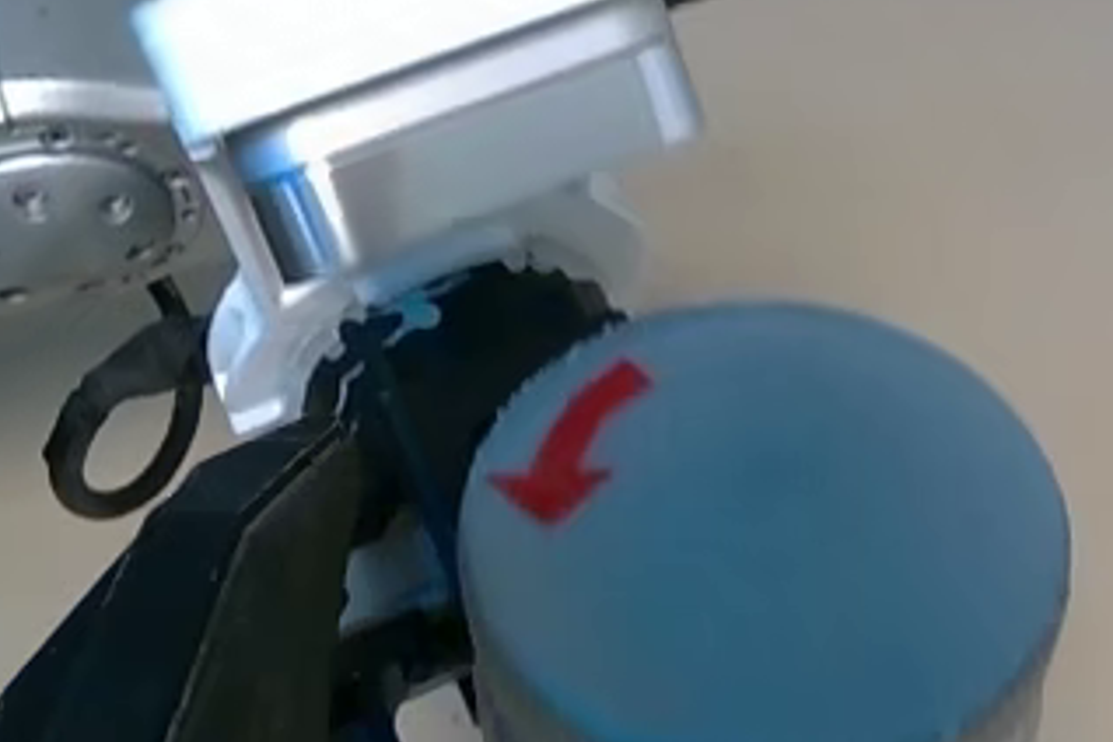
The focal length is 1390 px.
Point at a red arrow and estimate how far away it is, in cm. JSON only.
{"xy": [554, 488], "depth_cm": 12.5}
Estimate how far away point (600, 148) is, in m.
0.148
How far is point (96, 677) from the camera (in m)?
0.081
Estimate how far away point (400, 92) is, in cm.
13.4
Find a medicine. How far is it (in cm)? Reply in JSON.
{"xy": [764, 540], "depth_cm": 12.1}
